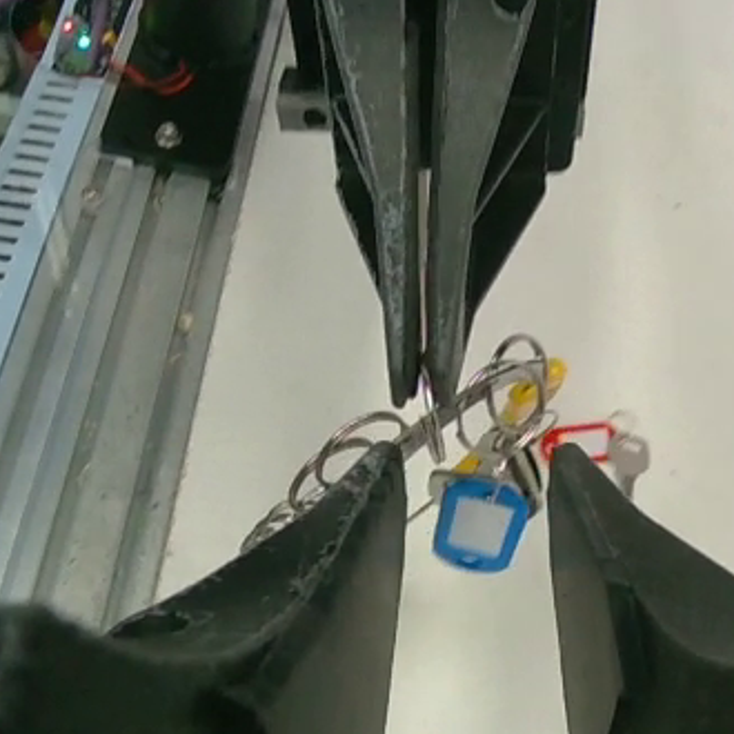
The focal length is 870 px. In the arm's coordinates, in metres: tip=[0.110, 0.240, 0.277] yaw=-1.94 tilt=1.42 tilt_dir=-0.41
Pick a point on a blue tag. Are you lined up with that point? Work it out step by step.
Blue tag: at (479, 510)
Spot straight below the gripper: (311, 702)
Error right in the picture ≈ 0.012 m
Error up in the picture ≈ 0.008 m
Picture right, in the arm's axes = (cos(yaw), sin(yaw)) = (cos(-1.94), sin(-1.94)) = (-0.361, -0.933)
Picture up, in the arm's axes = (-sin(yaw), cos(yaw)) = (0.933, -0.361)
Move = error right × picture right + error up × picture up = 0.012 × (-0.361, -0.933) + 0.008 × (0.933, -0.361) = (0.003, -0.014) m
New position = tip + move = (0.110, 0.240) + (0.003, -0.014) = (0.113, 0.226) m
Distance to move = √(0.003² + (-0.014)²) = 0.014 m
Lined up (within 0.02 m)? 0.014 < 0.02, so yes
